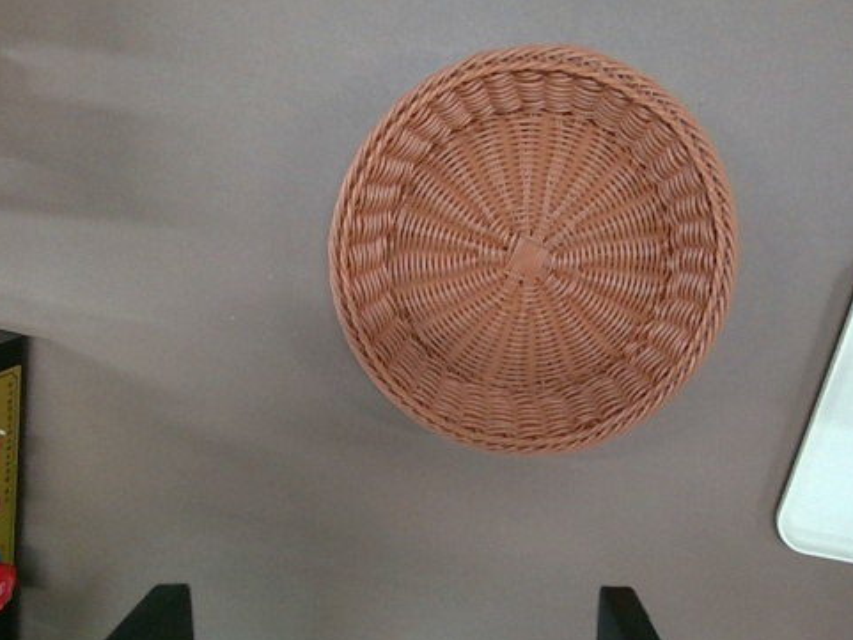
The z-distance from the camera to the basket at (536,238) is 53 centimeters.
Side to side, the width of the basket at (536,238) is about 29 centimeters.
